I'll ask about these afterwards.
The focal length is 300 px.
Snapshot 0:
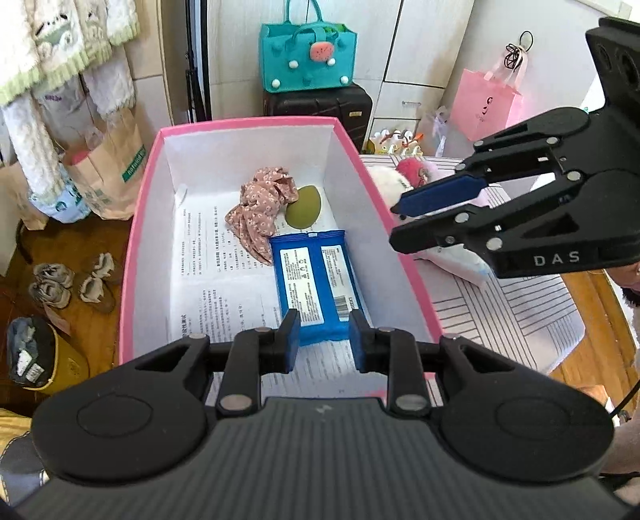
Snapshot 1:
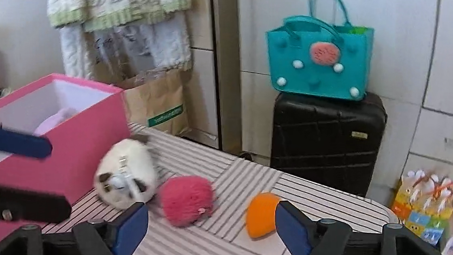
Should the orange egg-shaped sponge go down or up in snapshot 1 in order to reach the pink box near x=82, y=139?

Up.

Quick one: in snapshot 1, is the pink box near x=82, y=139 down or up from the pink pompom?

Up.

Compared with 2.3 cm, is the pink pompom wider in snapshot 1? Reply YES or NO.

YES.

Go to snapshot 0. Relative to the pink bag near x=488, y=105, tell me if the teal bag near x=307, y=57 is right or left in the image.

Left.

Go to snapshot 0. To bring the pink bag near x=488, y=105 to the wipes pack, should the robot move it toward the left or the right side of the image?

Left.

